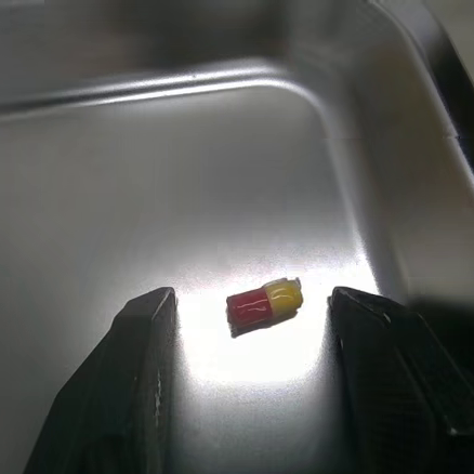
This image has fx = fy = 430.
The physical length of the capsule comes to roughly 1.8 cm.
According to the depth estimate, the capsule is 9.7 cm from the camera.
